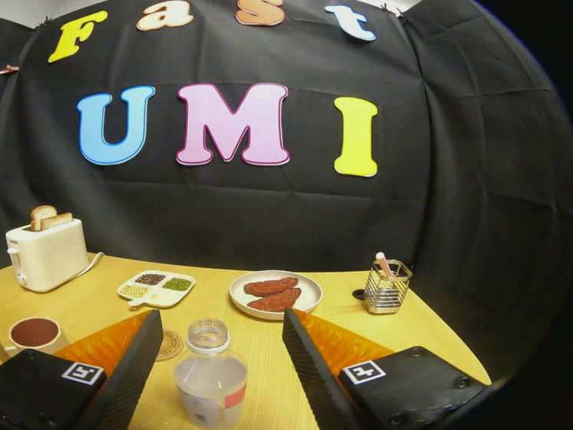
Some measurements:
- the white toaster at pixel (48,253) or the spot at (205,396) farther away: the white toaster at pixel (48,253)
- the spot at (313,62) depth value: 71.2cm
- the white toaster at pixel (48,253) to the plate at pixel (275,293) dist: 52.3cm
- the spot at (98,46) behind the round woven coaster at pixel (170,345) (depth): 25.9cm
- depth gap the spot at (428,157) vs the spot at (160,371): 60.4cm
